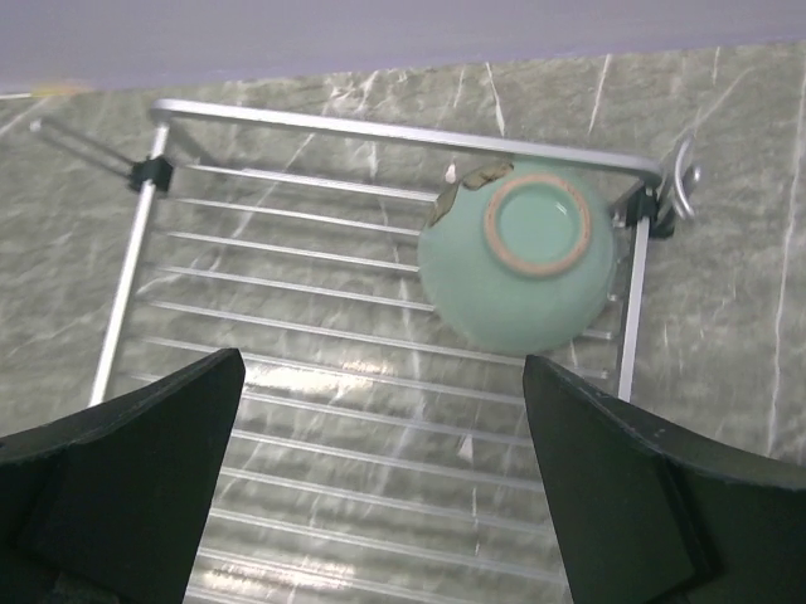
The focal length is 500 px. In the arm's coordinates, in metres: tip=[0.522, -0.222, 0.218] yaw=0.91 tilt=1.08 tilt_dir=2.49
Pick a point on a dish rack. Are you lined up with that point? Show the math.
Dish rack: at (382, 478)
Spot straight below the gripper: (399, 386)
Gap right in the image ≈ -0.011 m
Gap up in the image ≈ -0.062 m
Image right, in the arm's axes = (cos(yaw), sin(yaw)) = (cos(0.91), sin(0.91)) = (0.614, 0.790)
Image up, in the arm's axes = (-sin(yaw), cos(yaw)) = (-0.790, 0.614)
Move = gap right * image right + gap up * image up = -0.011 * (0.614, 0.790) + (-0.062) * (-0.790, 0.614) = (0.042, -0.047) m
New position = tip + move = (0.522, -0.222) + (0.042, -0.047) = (0.564, -0.269) m
Distance to move = sqrt(0.042^2 + (-0.047)^2) = 0.063 m
Lined up (within 0.02 m)? 0.063 >= 0.02, so no
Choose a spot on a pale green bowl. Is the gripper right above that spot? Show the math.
Pale green bowl: at (516, 251)
Spot straight below the gripper: (399, 386)
Gap right in the image ≈ 0.059 m
Gap up in the image ≈ 0.062 m
Image right, in the arm's axes = (cos(yaw), sin(yaw)) = (cos(0.91), sin(0.91)) = (0.614, 0.790)
Image up, in the arm's axes = (-sin(yaw), cos(yaw)) = (-0.790, 0.614)
Move = gap right * image right + gap up * image up = 0.059 * (0.614, 0.790) + 0.062 * (-0.790, 0.614) = (-0.013, 0.085) m
New position = tip + move = (0.522, -0.222) + (-0.013, 0.085) = (0.509, -0.137) m
Distance to move = sqrt((-0.013)^2 + 0.085^2) = 0.086 m
Lined up (within 0.02 m)? 0.086 >= 0.02, so no
